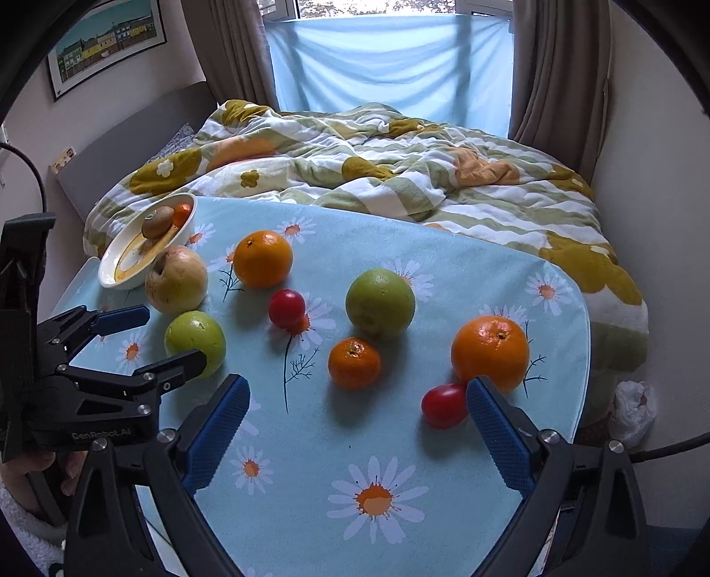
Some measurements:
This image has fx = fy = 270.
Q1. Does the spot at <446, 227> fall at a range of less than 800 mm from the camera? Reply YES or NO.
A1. YES

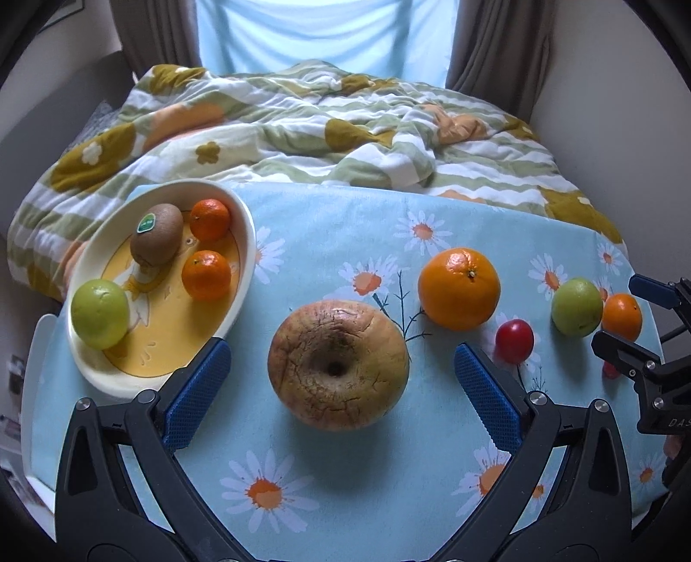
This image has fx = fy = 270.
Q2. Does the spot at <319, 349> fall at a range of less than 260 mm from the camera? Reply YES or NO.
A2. YES

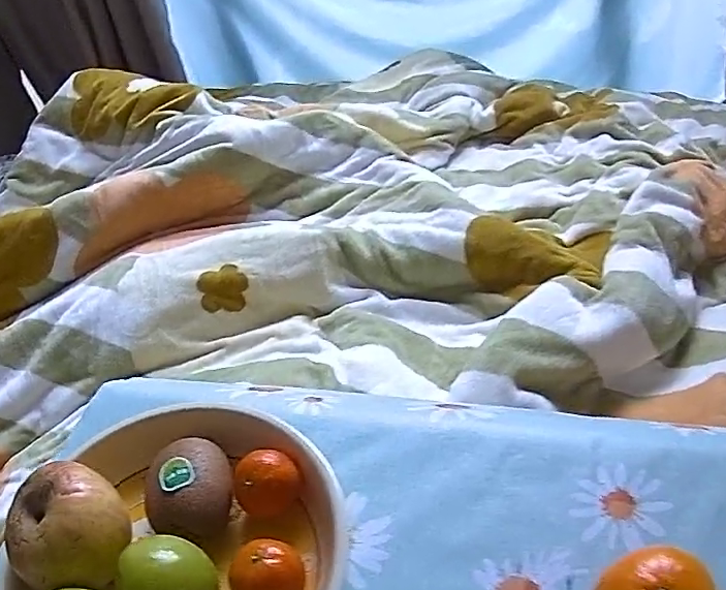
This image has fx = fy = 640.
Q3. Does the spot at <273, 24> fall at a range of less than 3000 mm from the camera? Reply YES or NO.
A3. YES

